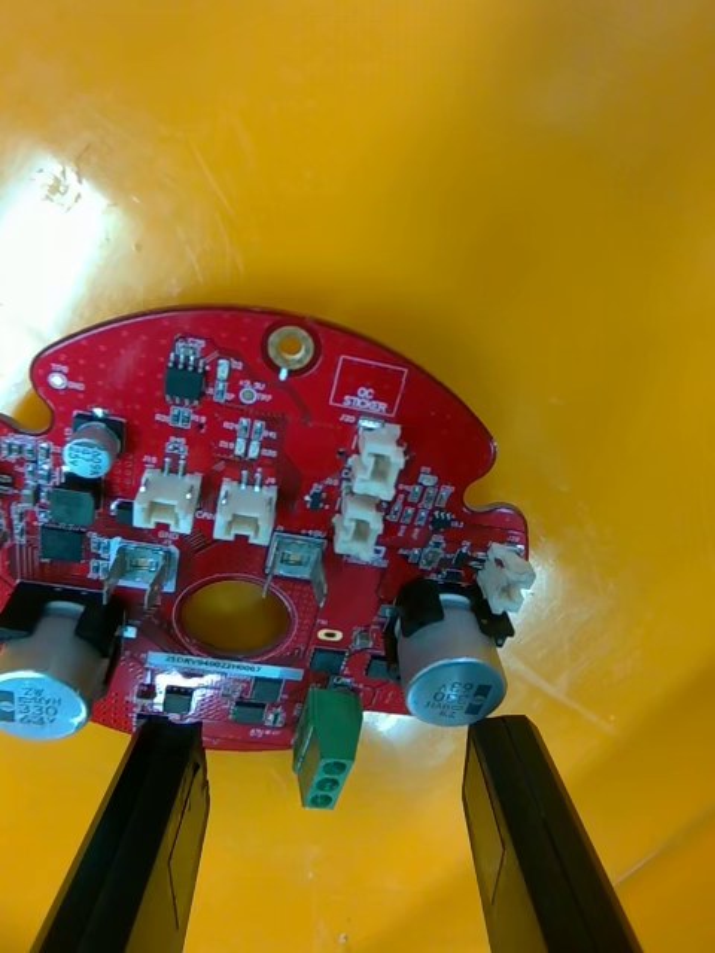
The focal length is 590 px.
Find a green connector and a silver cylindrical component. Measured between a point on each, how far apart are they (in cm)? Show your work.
Green connector: pixel (328, 733), depth ≈ 10.3 cm
Silver cylindrical component: pixel (453, 670), depth ≈ 8.7 cm
Gap across the image ≈ 2.6 cm
Depth gap = 10.3 − 8.7 = 1.6 cm
Distance = √(gap across the image² + depth gap²) = √(2.6² + 1.6²) = 3.1 cm
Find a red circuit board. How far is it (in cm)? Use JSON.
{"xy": [309, 432], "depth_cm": 8.4}
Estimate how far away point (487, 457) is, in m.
0.088
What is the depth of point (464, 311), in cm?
9.3
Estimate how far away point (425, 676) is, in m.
0.087
